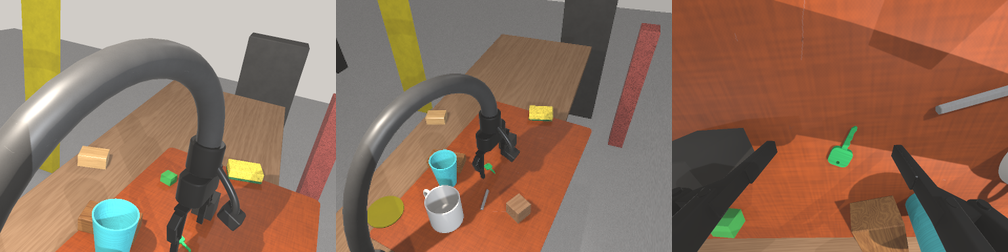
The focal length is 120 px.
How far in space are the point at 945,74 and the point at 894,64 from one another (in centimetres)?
4.0

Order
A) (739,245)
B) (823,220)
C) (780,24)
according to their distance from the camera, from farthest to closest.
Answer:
(739,245) > (823,220) > (780,24)

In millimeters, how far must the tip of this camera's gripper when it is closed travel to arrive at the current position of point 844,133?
18

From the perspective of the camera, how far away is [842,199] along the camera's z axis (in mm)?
154

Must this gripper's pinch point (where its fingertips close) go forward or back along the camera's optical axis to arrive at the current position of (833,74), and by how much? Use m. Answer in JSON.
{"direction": "back", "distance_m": 0.019}

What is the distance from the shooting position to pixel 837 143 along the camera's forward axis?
117 mm

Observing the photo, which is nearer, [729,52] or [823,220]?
[729,52]

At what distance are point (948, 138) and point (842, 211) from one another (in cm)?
15.6

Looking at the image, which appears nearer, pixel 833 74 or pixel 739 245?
pixel 833 74

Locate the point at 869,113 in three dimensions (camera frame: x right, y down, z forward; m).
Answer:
(0.026, -0.011, 0.103)

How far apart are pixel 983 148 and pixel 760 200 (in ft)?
0.874

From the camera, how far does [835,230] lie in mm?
188

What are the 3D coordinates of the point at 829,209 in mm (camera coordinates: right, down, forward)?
(-15, 116, 164)

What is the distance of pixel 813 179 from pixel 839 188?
3.4 cm

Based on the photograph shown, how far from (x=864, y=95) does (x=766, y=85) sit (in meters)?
0.079

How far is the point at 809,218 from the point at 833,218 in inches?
1.44

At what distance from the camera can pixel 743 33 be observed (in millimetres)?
80

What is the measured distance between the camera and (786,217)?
0.175m

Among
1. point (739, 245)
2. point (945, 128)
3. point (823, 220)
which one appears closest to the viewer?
point (945, 128)

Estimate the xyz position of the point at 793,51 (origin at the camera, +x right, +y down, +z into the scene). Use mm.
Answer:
(-34, -53, 84)

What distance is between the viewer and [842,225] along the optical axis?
18.1 cm

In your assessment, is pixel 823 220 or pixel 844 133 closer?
pixel 844 133

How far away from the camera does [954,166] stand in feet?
0.416

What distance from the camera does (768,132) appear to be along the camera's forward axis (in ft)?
0.370

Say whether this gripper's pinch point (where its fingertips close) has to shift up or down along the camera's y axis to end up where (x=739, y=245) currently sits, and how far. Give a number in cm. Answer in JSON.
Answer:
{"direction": "down", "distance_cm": 20.8}

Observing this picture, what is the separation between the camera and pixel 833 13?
7.5 cm

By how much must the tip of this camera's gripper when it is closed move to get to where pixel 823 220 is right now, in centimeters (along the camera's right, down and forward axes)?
(-2.0, 12.1, 6.7)
